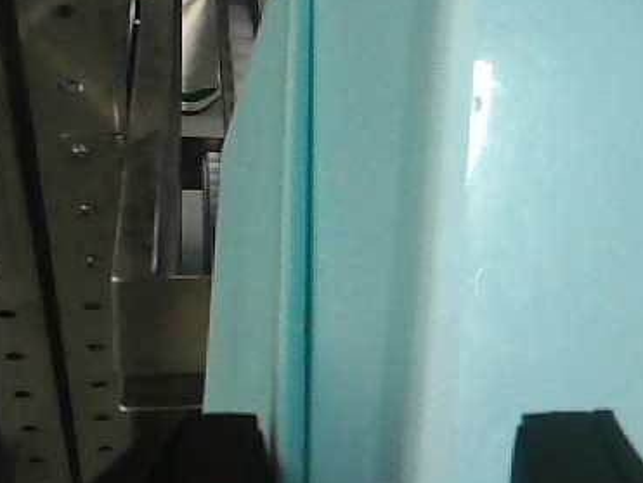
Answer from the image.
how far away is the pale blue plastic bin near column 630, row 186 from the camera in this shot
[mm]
207mm
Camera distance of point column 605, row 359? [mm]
198mm
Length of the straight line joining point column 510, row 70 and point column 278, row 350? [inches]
4.3in
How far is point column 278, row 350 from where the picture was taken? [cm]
11.9cm
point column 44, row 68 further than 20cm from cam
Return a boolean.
True
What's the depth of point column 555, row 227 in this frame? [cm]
19.8cm
